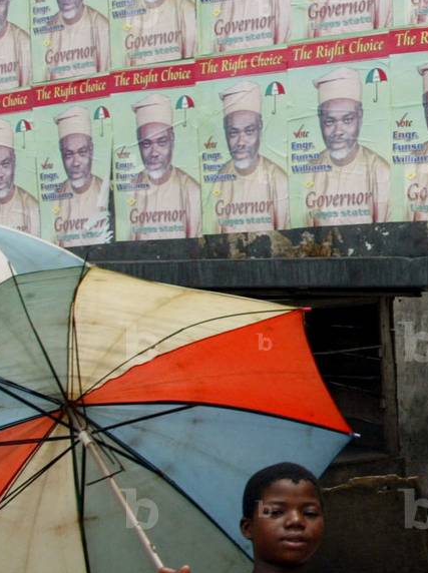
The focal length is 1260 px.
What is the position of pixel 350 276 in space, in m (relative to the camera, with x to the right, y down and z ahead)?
(0.77, -0.05, 7.10)

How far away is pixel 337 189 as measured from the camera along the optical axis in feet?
24.2

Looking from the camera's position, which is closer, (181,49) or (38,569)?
(38,569)

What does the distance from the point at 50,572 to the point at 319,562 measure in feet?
14.0

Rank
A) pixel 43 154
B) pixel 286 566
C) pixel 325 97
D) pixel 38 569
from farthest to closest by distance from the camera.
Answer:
1. pixel 43 154
2. pixel 325 97
3. pixel 38 569
4. pixel 286 566

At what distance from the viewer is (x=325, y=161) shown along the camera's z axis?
745cm

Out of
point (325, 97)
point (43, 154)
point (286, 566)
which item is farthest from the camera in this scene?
point (43, 154)

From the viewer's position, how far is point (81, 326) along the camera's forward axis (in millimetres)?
4304

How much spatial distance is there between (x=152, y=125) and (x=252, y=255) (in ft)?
3.90

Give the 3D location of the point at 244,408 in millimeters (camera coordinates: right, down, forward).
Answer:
(101, 410, 4240)

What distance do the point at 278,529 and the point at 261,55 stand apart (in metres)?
5.24

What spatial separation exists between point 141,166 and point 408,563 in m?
3.14

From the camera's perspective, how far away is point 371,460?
28.8 ft

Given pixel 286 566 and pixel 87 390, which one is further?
pixel 87 390

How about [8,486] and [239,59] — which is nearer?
[8,486]

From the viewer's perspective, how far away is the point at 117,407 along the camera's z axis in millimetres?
4131

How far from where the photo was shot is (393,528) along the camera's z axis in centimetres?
814

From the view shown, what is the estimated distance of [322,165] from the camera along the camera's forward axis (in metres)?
7.46

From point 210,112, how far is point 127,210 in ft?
3.11

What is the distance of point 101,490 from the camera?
4.04 meters

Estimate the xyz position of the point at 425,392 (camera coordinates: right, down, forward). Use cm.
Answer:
(169, 85, 1006)

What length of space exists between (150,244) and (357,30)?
2.05 m

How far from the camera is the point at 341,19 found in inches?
290
